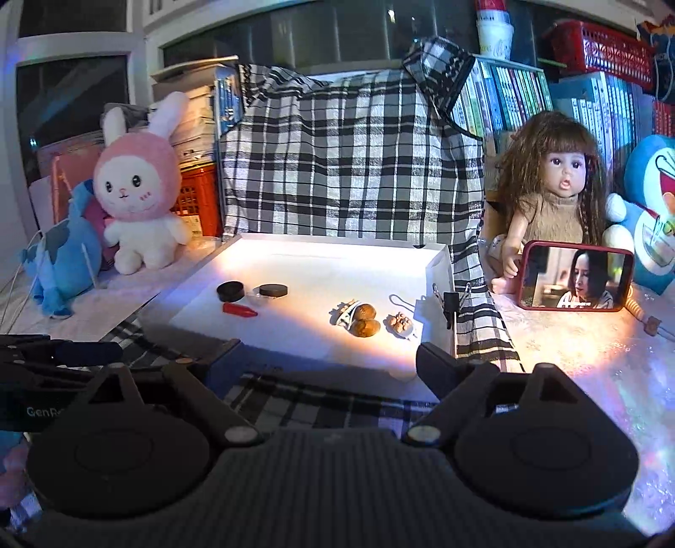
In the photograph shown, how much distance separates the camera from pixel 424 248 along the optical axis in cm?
39.6

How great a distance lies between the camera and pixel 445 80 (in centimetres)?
33.0

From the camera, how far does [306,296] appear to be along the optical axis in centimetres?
35.5

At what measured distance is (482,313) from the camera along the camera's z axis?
0.961ft

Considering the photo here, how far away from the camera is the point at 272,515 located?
0.116 ft

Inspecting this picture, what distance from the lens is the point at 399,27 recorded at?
570mm

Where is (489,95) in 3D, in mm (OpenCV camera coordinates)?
(254, -281, 412)

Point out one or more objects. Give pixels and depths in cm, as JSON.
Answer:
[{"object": "phone", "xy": [576, 281], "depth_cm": 28.2}, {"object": "binder clip", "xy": [450, 302], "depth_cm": 27.3}, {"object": "striped shell", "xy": [347, 313], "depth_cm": 31.1}, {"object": "doll", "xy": [553, 181], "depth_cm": 30.3}]

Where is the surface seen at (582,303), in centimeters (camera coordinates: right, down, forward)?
(29.6, 4.2, 28.5)

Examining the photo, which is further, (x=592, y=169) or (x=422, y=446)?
(x=592, y=169)

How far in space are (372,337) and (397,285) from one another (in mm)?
100

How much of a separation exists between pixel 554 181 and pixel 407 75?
24.7 centimetres

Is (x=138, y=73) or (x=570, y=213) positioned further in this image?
(x=138, y=73)

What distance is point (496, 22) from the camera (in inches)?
15.24

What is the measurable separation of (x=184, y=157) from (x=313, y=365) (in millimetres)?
431

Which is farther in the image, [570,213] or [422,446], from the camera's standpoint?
[570,213]

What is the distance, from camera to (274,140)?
44.4 cm

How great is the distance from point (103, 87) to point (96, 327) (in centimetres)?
68.9
